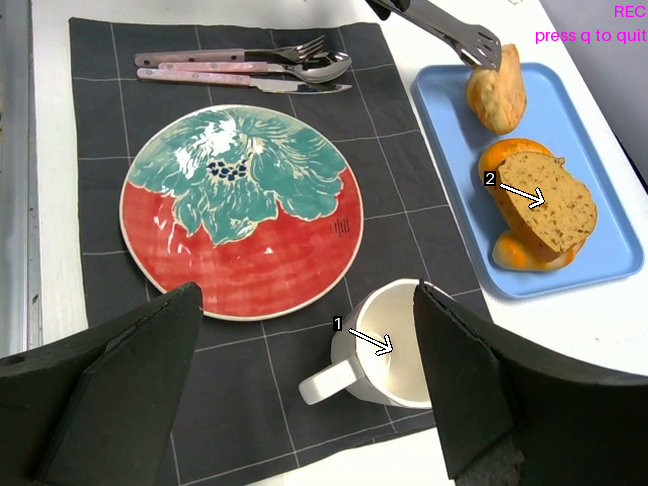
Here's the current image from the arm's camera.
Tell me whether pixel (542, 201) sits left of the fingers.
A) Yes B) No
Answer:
B
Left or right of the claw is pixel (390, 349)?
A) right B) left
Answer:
A
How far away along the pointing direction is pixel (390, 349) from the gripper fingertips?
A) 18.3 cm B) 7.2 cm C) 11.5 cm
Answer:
B
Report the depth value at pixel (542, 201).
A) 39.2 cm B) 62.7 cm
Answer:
A
